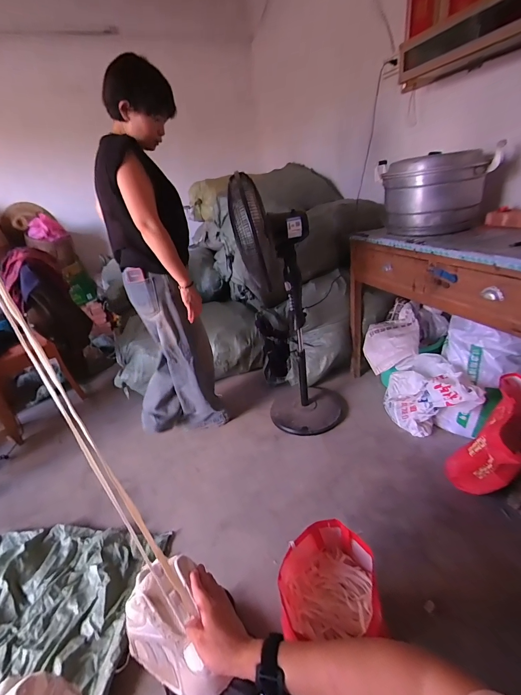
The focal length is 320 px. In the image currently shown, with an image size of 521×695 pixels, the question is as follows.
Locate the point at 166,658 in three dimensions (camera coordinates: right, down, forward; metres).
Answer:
(-0.143, 0.473, 0.483)

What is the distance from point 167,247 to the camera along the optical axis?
1.14 meters

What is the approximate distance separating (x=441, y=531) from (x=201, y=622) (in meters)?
0.84

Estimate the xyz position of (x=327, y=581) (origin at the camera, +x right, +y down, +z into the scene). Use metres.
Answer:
(0.161, 0.563, 0.761)

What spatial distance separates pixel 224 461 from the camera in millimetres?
1512

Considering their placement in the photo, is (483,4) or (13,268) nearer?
(483,4)

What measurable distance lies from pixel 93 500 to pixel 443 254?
5.453ft

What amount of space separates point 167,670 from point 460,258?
4.167ft

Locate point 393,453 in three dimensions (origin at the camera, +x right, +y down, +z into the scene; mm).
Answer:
(561, 445, 1337)

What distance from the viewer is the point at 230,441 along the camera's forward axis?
164.4cm

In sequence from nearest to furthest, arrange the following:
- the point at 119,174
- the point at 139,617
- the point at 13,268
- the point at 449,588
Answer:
the point at 139,617 → the point at 449,588 → the point at 119,174 → the point at 13,268

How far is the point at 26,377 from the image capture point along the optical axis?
87.49 inches

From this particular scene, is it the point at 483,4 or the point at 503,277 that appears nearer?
the point at 503,277

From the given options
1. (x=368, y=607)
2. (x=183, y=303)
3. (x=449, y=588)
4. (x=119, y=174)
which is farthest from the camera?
(x=183, y=303)

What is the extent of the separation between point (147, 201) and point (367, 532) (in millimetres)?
1315

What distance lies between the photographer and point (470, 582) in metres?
0.85

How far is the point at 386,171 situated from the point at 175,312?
1.15m

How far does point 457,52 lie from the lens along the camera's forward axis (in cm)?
119.5

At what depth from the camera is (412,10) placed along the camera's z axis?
144.6 cm

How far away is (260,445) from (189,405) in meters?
0.40

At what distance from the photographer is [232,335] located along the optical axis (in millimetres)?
2058

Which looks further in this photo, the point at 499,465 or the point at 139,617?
the point at 499,465

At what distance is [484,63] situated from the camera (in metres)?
1.28
